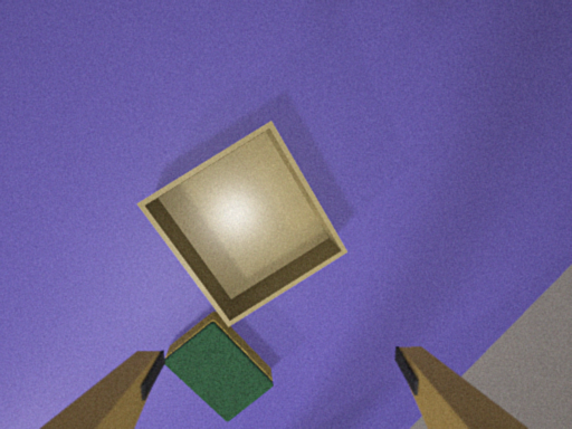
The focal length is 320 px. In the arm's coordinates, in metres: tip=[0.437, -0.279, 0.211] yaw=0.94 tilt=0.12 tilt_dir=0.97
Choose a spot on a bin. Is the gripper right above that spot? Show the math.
Bin: pixel (245, 225)
Where the gripper would land: (252, 210)
Error right in the picture ≈ -0.007 m
Error up in the picture ≈ -0.015 m
Picture right, in the arm's axes = (cos(yaw), sin(yaw)) = (cos(0.94), sin(0.94)) = (0.590, 0.808)
Picture up, in the arm's axes = (-sin(yaw), cos(yaw)) = (-0.808, 0.590)
Move = error right × picture right + error up × picture up = -0.007 × (0.590, 0.808) + (-0.015) × (-0.808, 0.590) = (0.008, -0.015) m
Goal = tip + move = (0.437, -0.279) + (0.008, -0.015) = (0.445, -0.294) m
Distance to move = √(0.008² + (-0.015)²) = 0.017 m
Lined up (within 0.02 m)? 0.017 < 0.02, so yes
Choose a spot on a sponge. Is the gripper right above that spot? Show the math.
Sponge: pixel (219, 366)
Where the gripper would land: (252, 210)
Error right in the picture ≈ -0.039 m
Error up in the picture ≈ -0.165 m
Picture right, in the arm's axes = (cos(yaw), sin(yaw)) = (cos(0.94), sin(0.94)) = (0.590, 0.808)
Picture up, in the arm's axes = (-sin(yaw), cos(yaw)) = (-0.808, 0.590)
Move = error right × picture right + error up × picture up = -0.039 × (0.590, 0.808) + (-0.165) × (-0.808, 0.590) = (0.110, -0.129) m
Goal = tip + move = (0.437, -0.279) + (0.110, -0.129) = (0.547, -0.408) m
Distance to move = √(0.110² + (-0.129)²) = 0.170 m
Lined up (within 0.02 m)? 0.170 ≥ 0.02, so no
